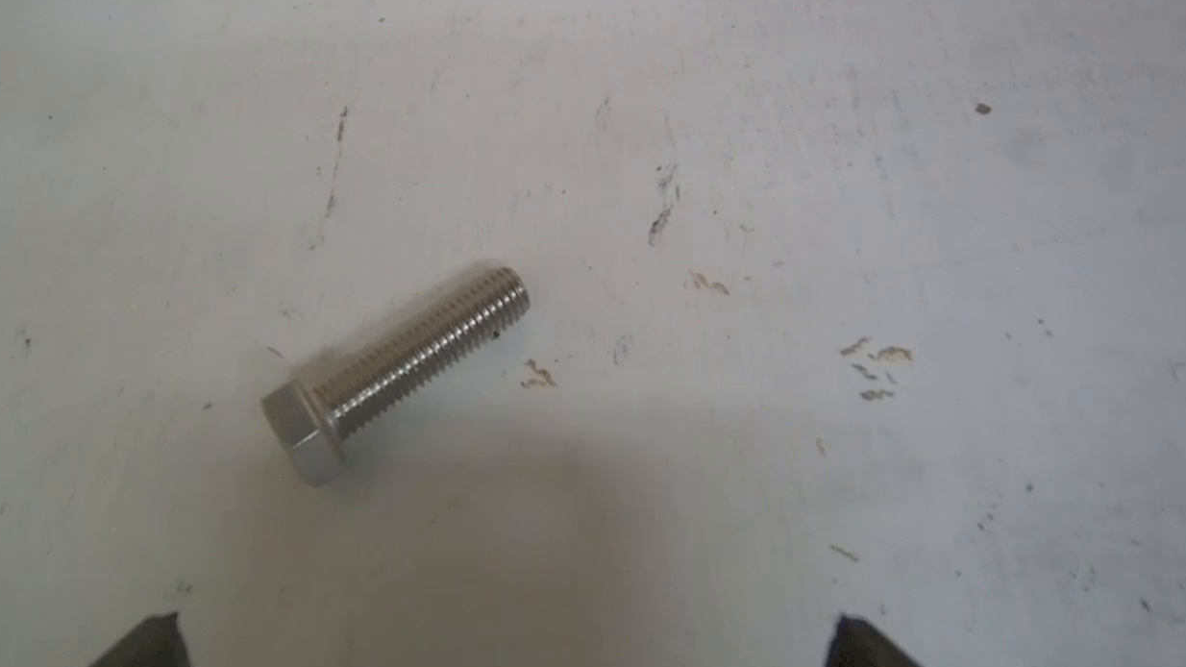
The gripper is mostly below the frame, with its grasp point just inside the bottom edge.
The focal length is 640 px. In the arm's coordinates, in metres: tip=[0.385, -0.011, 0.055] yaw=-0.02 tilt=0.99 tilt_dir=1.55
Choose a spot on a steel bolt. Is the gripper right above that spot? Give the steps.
Steel bolt: at (394, 377)
Where the gripper would land: (506, 660)
Gap right in the image ≈ -0.025 m
Gap up in the image ≈ 0.053 m
Image right, in the arm's axes = (cos(yaw), sin(yaw)) = (cos(-0.02), sin(-0.02)) = (1.000, -0.020)
Image up, in the arm's axes = (-sin(yaw), cos(yaw)) = (0.020, 1.000)
Move = gap right * image right + gap up * image up = -0.025 * (1.000, -0.020) + 0.053 * (0.020, 1.000) = (-0.024, 0.053) m
New position = tip + move = (0.385, -0.011) + (-0.024, 0.053) = (0.361, 0.042) m
Length of the move = sqrt((-0.024)^2 + 0.053^2) = 0.058 m
Lined up (within 0.02 m)? 0.058 >= 0.02, so no
